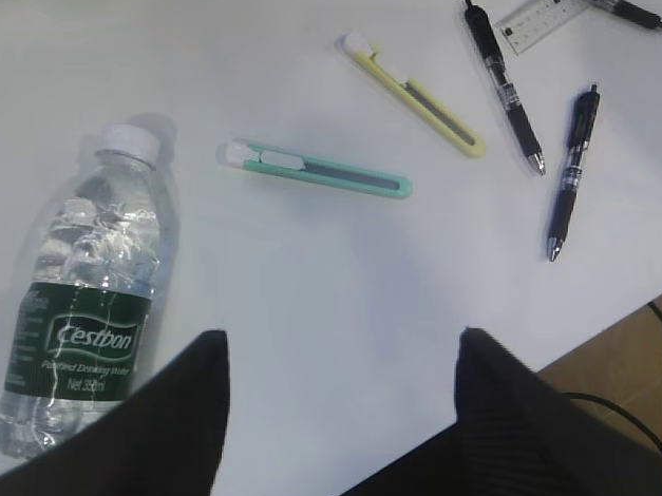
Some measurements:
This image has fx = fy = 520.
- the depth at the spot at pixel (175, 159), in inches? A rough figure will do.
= 13
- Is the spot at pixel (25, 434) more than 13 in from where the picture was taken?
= No.
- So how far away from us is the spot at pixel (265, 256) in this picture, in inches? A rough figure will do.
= 13
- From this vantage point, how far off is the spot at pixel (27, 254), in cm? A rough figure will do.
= 31
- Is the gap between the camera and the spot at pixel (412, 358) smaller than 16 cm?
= No.
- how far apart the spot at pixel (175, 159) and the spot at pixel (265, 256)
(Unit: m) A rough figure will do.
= 0.09
